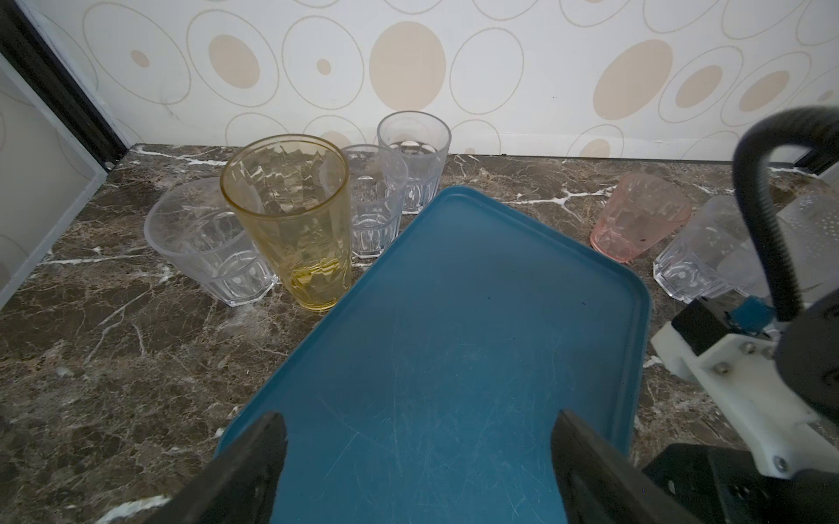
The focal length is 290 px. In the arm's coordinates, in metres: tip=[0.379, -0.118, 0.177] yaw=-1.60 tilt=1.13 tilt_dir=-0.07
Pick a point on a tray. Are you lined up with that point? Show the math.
Tray: pixel (487, 330)
Where the gripper would land if lowered vertically: (394, 478)
Gap right in the image ≈ 0.088 m
Gap up in the image ≈ 0.115 m
Image right, in the arm's axes = (cos(yaw), sin(yaw)) = (cos(-1.60), sin(-1.60)) = (-0.029, -1.000)
Image up, in the arm's axes = (-sin(yaw), cos(yaw)) = (1.000, -0.029)
Move = gap right × image right + gap up × image up = 0.088 × (-0.029, -1.000) + 0.115 × (1.000, -0.029) = (0.112, -0.091) m
Goal = tip + move = (0.379, -0.118) + (0.112, -0.091) = (0.491, -0.209) m
Distance to move = √(0.112² + (-0.091)²) = 0.144 m
Lined up (within 0.02 m)? 0.144 ≥ 0.02, so no
